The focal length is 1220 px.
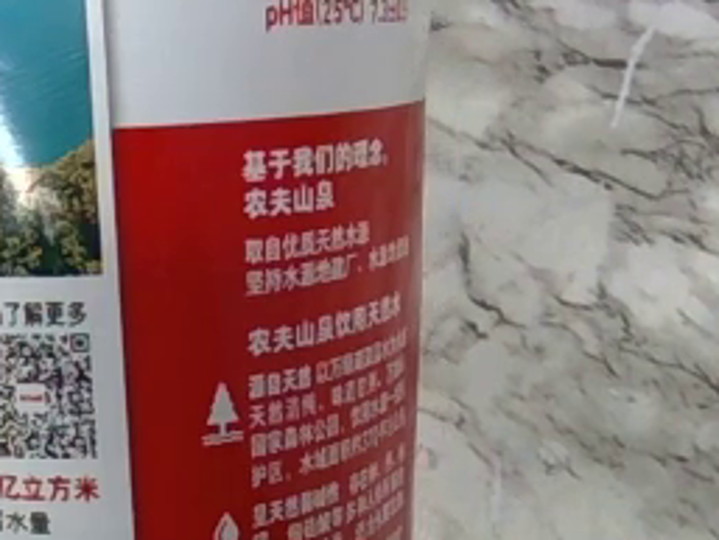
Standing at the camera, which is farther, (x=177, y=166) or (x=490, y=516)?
(x=490, y=516)

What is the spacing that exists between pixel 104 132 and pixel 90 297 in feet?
0.04

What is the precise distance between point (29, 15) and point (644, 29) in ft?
0.83

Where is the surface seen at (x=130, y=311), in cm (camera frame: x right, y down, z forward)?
(-1.8, 0.3, 9.2)

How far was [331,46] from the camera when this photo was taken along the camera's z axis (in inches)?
3.83

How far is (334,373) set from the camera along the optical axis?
102 mm

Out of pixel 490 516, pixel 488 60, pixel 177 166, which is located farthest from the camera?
pixel 488 60

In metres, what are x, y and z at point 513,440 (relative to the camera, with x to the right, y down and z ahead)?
(0.038, 0.044, 0.314)

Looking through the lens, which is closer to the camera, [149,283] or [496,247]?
[149,283]

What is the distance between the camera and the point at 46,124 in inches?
3.48

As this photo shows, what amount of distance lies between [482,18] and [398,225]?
0.798ft

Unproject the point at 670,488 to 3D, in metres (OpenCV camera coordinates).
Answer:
(0.073, 0.052, 0.294)

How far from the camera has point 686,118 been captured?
0.31m

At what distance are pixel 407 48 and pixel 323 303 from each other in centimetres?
2.4

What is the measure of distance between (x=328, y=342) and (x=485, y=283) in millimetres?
228

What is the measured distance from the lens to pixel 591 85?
324mm

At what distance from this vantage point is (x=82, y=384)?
0.302 ft

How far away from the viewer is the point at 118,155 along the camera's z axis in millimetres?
90

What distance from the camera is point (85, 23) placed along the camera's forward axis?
88 mm

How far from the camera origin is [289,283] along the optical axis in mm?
97

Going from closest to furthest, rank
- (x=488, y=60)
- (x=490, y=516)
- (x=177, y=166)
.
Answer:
1. (x=177, y=166)
2. (x=490, y=516)
3. (x=488, y=60)
